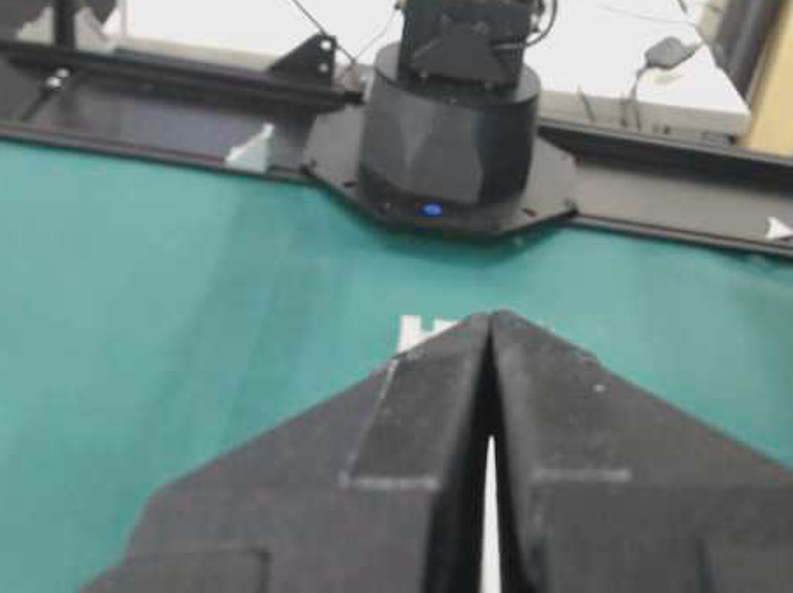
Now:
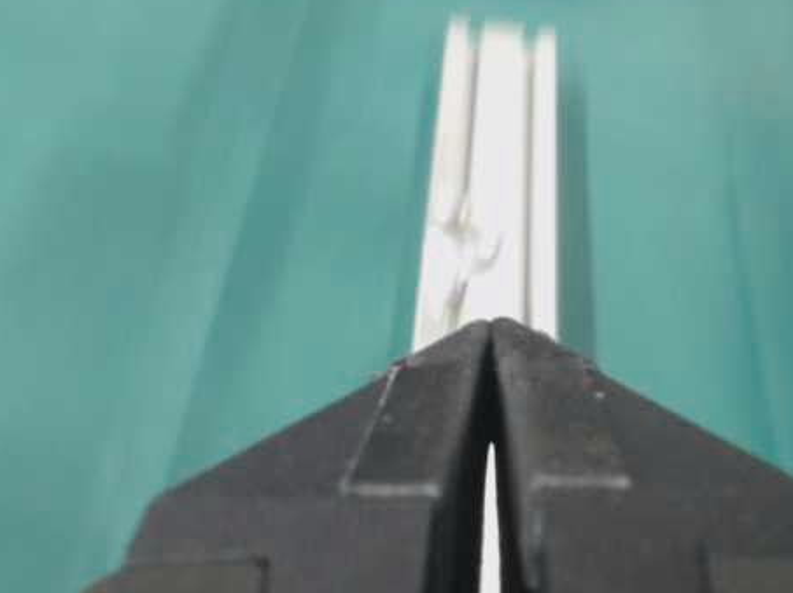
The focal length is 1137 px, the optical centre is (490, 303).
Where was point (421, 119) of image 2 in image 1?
hidden
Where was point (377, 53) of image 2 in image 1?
[336, 341]
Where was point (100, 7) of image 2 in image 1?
[77, 301]
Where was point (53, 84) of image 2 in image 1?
[27, 369]
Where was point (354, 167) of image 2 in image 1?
hidden
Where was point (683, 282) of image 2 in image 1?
hidden
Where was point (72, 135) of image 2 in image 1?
[42, 415]
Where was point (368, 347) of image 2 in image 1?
out of view
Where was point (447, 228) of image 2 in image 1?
hidden
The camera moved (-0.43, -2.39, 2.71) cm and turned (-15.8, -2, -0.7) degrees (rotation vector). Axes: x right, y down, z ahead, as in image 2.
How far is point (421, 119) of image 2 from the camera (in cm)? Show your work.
Match in image 1: hidden, so can't triangulate
Depth by eye ~ 59.1 cm
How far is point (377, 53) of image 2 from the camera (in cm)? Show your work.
Match in image 1: (336, 341)
Lens distortion: small
Without the rotation = (336, 341) rotated by (15.8, 2, 0.7) degrees = (374, 21)
Shift in y = 21 - 53 = -32 px
Pixels from centre = 21 - 303 = -282 px
Depth = (focal length * move down - pixels from centre * move ahead) / shift = (1137 * (-2.39) - (-282) * 2.71) / (-32) = (-2717.43 - (-764.22)) / (-32) = -1953.21 / (-32) = 61.0 cm
